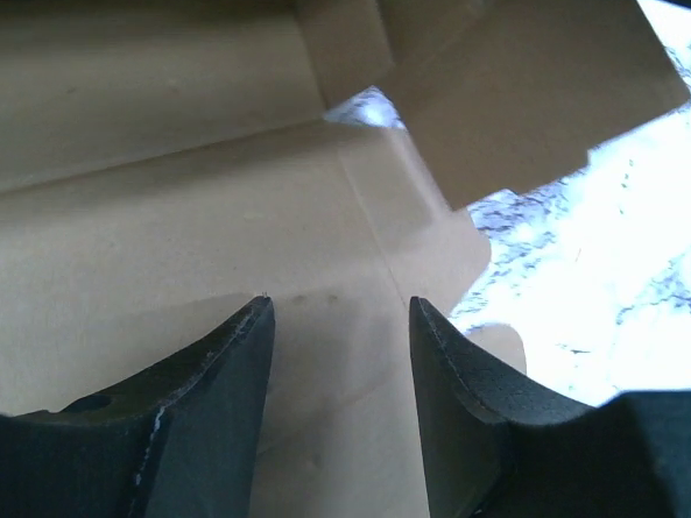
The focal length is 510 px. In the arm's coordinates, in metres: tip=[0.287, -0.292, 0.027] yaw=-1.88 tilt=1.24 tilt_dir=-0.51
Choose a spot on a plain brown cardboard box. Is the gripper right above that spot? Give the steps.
Plain brown cardboard box: pixel (117, 185)
Where the gripper would land: (313, 316)
Error right in the image: about -0.063 m
Error up in the image: about 0.032 m
Image right, in the arm's axes = (cos(yaw), sin(yaw)) = (cos(-1.88), sin(-1.88)) = (-0.304, -0.953)
Image up, in the arm's axes = (-sin(yaw), cos(yaw)) = (0.953, -0.304)
Move = error right * image right + error up * image up = -0.063 * (-0.304, -0.953) + 0.032 * (0.953, -0.304) = (0.050, 0.050) m
Target = tip + move = (0.287, -0.292) + (0.050, 0.050) = (0.337, -0.242) m
Length of the move = sqrt(0.050^2 + 0.050^2) = 0.071 m
Lined up (within 0.02 m)? 0.071 >= 0.02, so no
